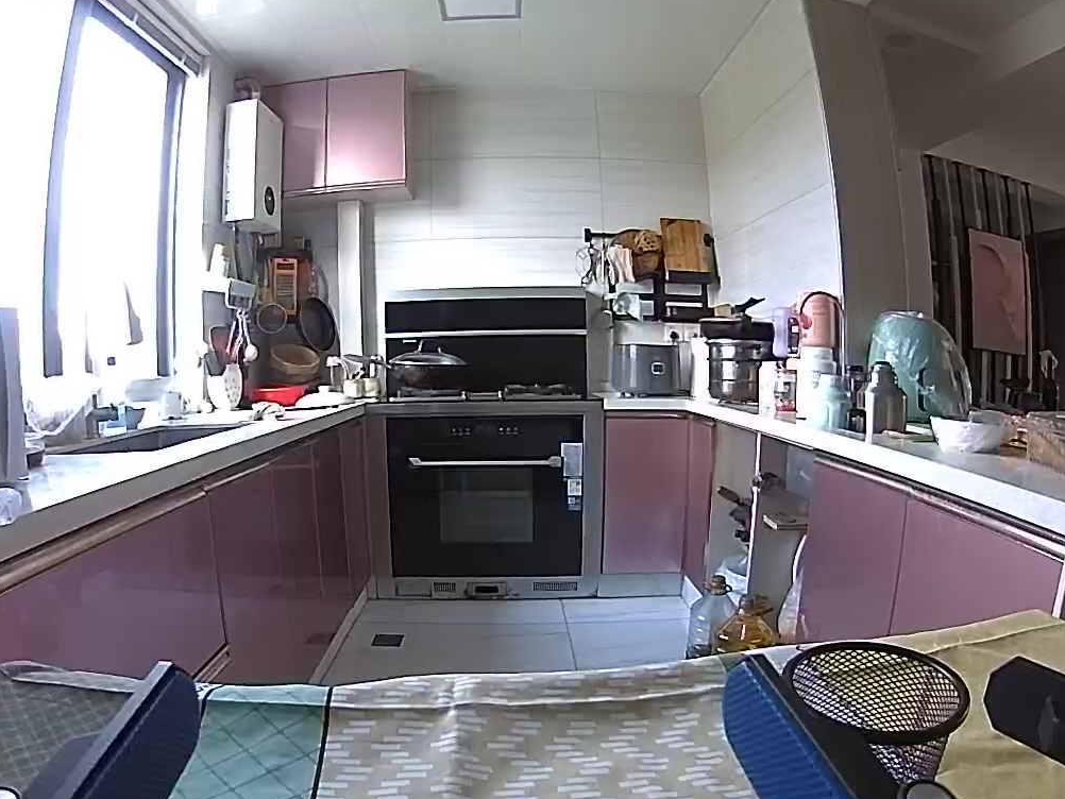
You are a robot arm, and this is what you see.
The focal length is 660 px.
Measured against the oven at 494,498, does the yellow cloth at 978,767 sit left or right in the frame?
right
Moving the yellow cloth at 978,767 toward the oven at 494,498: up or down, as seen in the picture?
up
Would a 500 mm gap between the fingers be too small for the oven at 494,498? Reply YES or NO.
YES
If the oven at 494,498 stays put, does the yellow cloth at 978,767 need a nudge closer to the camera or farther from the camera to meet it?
farther
